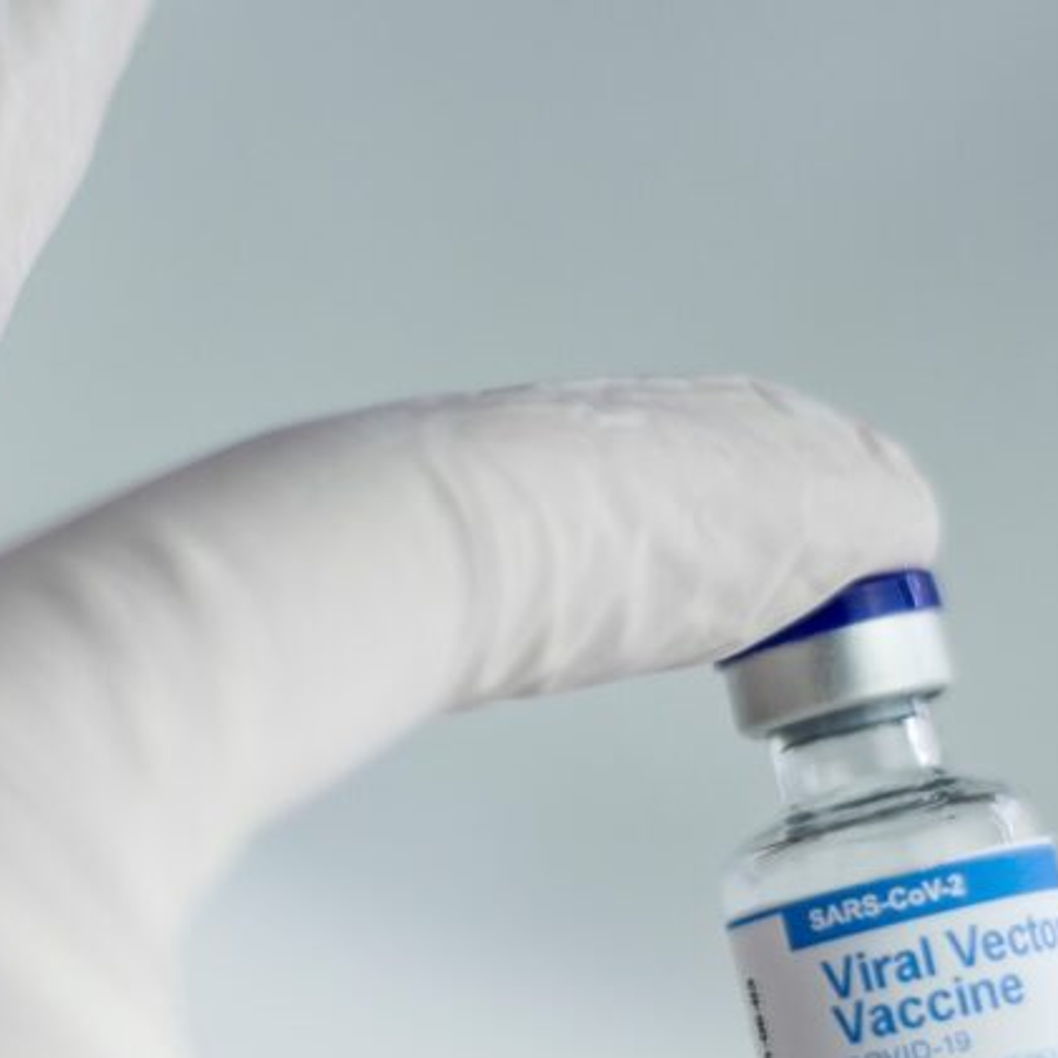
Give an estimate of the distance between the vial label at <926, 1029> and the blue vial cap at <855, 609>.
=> It's about 26mm.
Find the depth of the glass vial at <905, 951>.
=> The depth is 214mm.
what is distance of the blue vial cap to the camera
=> It's 222mm away.
